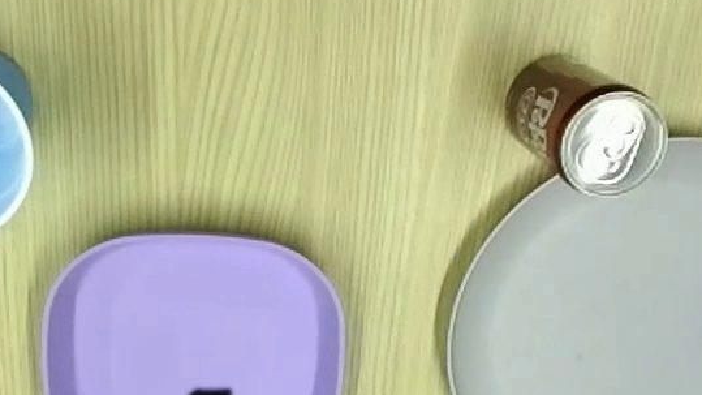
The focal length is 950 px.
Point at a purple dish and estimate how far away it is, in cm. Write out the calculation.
Pixel: (194, 339)
Opposite edges: (41, 352), (342, 372)
Size in pixels = √((342 - 41)² + (372 - 352)²) = 302 px
Actual size ≈ 18.9 cm
Depth = focal length × actual size / size in pixels = 950 × 18.9 / 302 = 59.5 cm
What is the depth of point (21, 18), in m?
0.523
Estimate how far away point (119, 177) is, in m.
0.563
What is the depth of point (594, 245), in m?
0.603
